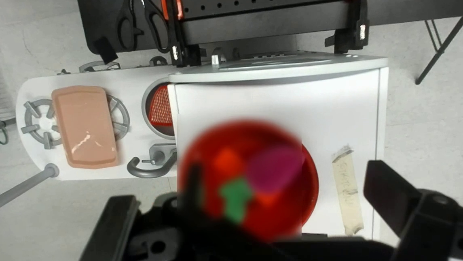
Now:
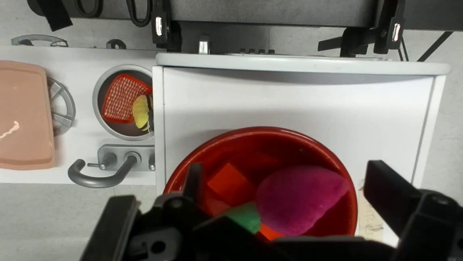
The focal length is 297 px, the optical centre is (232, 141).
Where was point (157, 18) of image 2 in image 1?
[174, 47]
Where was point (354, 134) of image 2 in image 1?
[321, 120]
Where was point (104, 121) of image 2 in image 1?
[151, 125]
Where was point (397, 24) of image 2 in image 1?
[362, 26]
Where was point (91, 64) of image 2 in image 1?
[138, 80]
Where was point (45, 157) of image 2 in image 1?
[110, 157]
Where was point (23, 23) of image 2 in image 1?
[86, 50]
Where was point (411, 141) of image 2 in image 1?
[369, 122]
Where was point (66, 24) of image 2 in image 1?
[113, 58]
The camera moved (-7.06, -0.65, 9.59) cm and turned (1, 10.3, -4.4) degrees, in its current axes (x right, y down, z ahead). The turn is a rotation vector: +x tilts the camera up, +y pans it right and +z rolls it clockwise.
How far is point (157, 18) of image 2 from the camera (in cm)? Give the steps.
Match in image 1: (174, 47)
Lens distortion: small
Corrected for the turn = (174, 47) rotated by (-1, -10.3, 4.4) degrees = (124, 42)
Disparity in x = 124 - 157 = -33 px
Pixels from centre = 124 - 232 = -108 px
Depth = (focal length * move right - pixels from centre * move ahead) / disparity = (297 * (-7.06) - (-108) * 9.59) / (-33) = (-2096.82 - (-1035.72)) / (-33) = -1061.1 / (-33) = 32.2 cm
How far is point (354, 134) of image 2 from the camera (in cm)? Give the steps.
Match in image 1: (321, 120)
Lens distortion: small
Corrected for the turn = (321, 120) rotated by (-1, -10.3, 4.4) degrees = (266, 131)
Disparity in x = 266 - 354 = -88 px
Pixels from centre = 266 - 232 = 34 px
Depth = (focal length * move right - pixels from centre * move ahead) / disparity = (297 * (-7.06) - 34 * 9.59) / (-88) = (-2096.82 - 326.06) / (-88) = -2422.88 / (-88) = 27.5 cm
